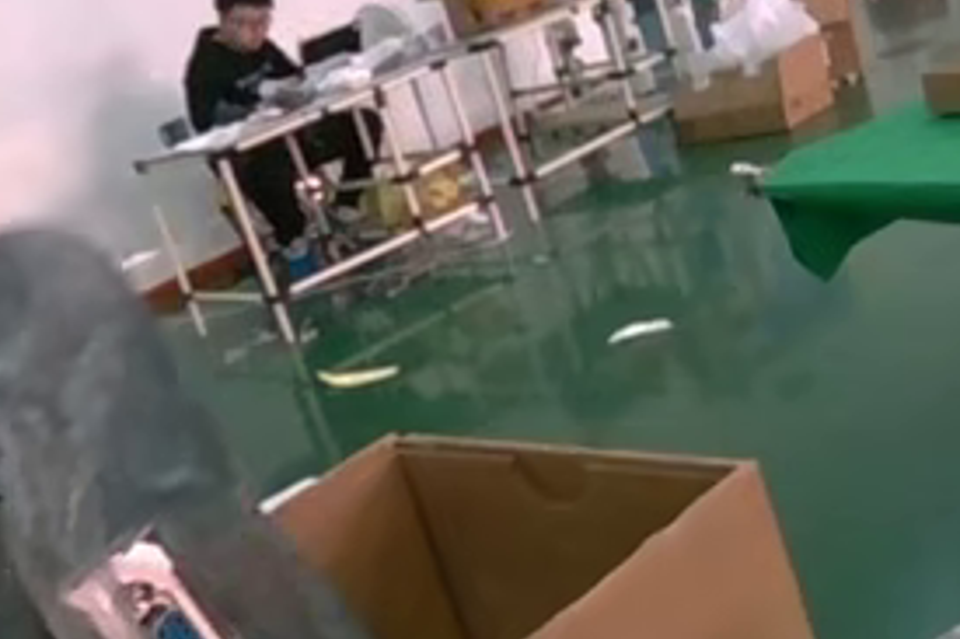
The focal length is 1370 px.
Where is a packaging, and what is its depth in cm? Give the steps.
Pixel: (738, 106)
Opposite edges: (679, 131), (828, 72)
Span in pixels = sqrt((828 - 679)^2 + (131 - 72)^2) = 160 px
Actual span ≈ 54.8 cm
Distance = focal length * actual span / span in pixels = 1370 * 54.8 / 160 = 469.2 cm
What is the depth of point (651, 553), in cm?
53.1
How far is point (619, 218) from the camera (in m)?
4.586
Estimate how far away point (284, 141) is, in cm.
482.6
